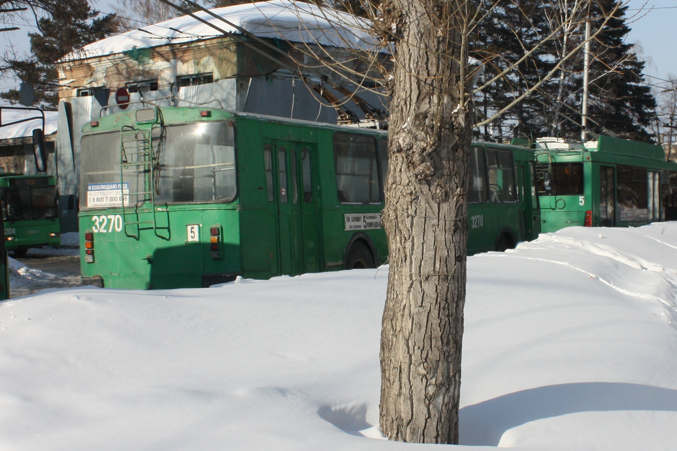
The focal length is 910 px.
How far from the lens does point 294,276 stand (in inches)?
398

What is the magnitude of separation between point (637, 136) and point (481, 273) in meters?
39.6

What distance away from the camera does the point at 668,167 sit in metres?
29.1

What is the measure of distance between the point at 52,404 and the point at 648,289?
9577 mm

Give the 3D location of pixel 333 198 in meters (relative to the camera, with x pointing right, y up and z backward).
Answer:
(-0.06, 0.44, -14.76)

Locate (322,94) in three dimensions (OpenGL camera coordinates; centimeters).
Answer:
(-12, 107, -741)

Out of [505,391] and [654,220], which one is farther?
[654,220]

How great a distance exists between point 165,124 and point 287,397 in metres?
8.12

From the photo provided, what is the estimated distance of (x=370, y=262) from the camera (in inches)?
619

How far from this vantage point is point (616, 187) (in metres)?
24.7

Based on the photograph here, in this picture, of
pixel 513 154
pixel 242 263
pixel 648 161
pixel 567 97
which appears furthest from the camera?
pixel 567 97

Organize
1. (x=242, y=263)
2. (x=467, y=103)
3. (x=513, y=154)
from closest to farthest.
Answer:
(x=467, y=103), (x=242, y=263), (x=513, y=154)

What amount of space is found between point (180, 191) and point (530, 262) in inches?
194

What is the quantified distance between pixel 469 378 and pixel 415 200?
6.62ft

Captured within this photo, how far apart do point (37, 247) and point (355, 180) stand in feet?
56.1

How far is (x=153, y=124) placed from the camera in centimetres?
1279

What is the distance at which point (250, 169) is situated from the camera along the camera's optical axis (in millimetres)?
12709

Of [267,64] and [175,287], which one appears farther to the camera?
[267,64]

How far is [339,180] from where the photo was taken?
49.1 feet

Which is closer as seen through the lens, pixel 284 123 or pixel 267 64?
pixel 284 123

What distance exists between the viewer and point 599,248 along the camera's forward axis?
16.0m

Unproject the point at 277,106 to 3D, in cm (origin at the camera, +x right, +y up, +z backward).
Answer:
(-207, 418, -3193)

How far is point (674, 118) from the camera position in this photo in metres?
51.0
